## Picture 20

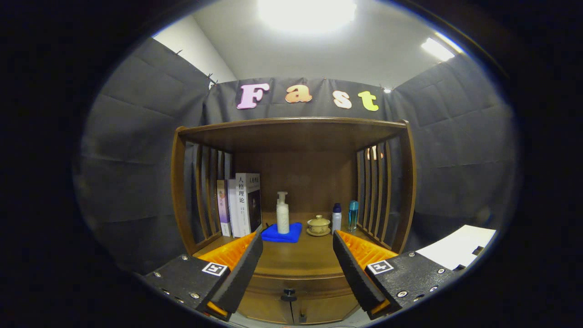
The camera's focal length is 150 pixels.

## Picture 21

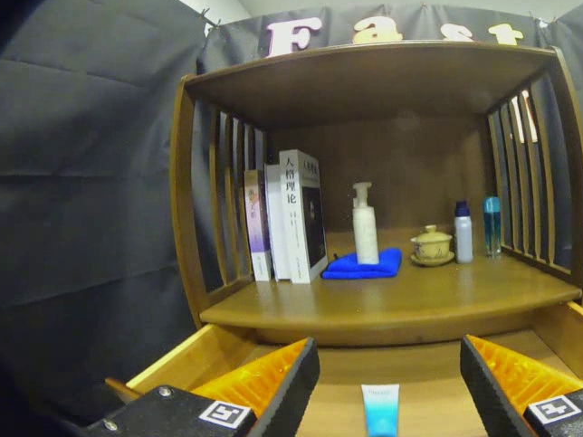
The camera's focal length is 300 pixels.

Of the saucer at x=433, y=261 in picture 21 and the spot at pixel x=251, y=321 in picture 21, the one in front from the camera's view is the spot at pixel x=251, y=321 in picture 21.
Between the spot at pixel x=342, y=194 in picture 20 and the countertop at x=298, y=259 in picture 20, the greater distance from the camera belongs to the spot at pixel x=342, y=194 in picture 20.
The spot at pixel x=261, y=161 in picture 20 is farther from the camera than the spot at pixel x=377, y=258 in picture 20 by 54 centimeters.
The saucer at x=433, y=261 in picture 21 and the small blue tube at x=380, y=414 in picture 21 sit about 35 centimeters from each other.
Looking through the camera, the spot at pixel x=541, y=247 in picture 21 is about 36 centimeters away.
